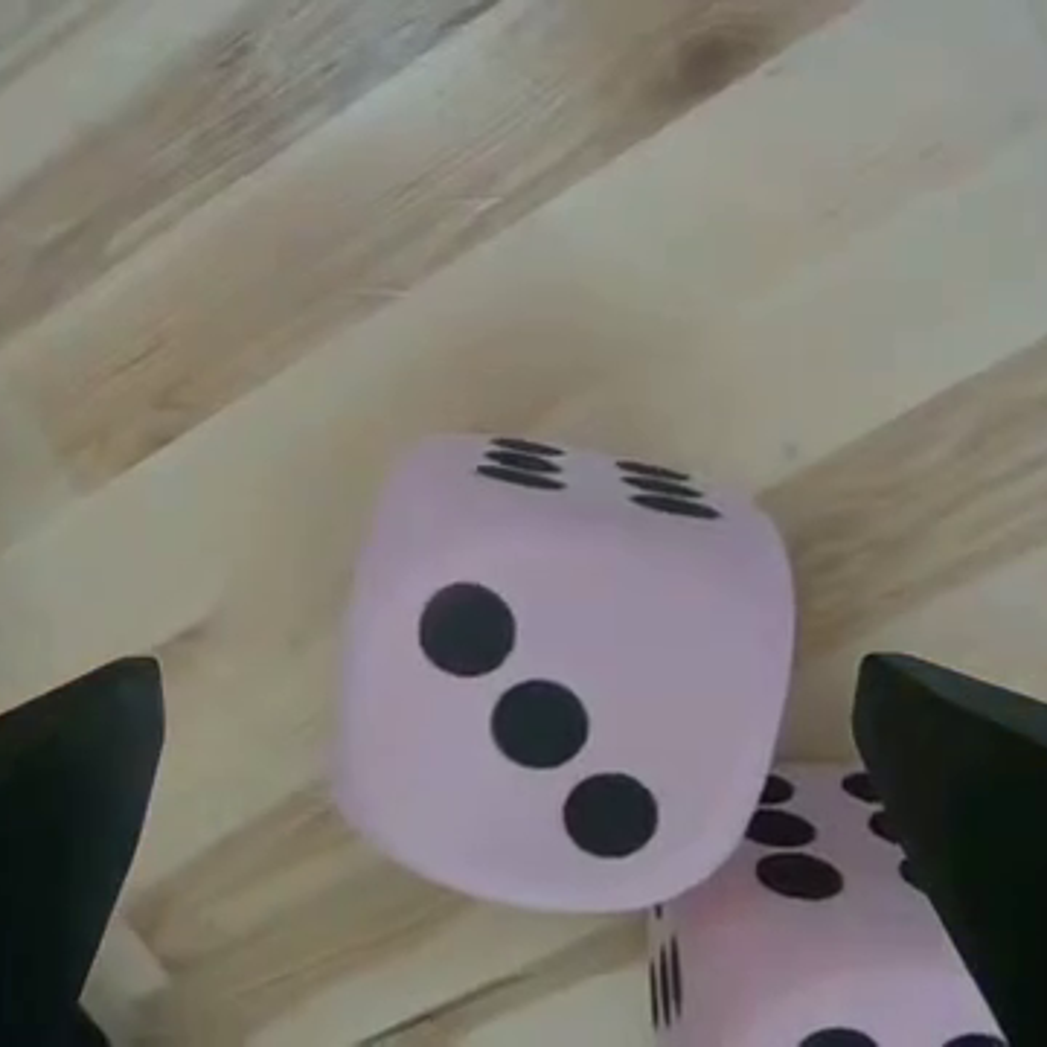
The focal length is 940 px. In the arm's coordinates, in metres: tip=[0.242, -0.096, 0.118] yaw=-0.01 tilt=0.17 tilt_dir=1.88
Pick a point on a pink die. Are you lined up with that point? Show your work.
Pink die: at (568, 635)
Where the gripper would land: (513, 587)
Gap right in the image ≈ 0.009 m
Gap up in the image ≈ -0.009 m
Image right, in the arm's axes = (cos(yaw), sin(yaw)) = (cos(-0.01), sin(-0.01)) = (1.000, -0.010)
Image up, in the arm's axes = (-sin(yaw), cos(yaw)) = (0.010, 1.000)
Move = gap right · image right + gap up · image up = 0.009 · (1.000, -0.010) + (-0.009) · (0.010, 1.000) = (0.009, -0.009) m
Goal = tip + move = (0.242, -0.096) + (0.009, -0.009) = (0.251, -0.105) m
Length of the move = √(0.009² + (-0.009)²) = 0.013 m
Lined up (within 0.02 m)? 0.013 < 0.02, so yes
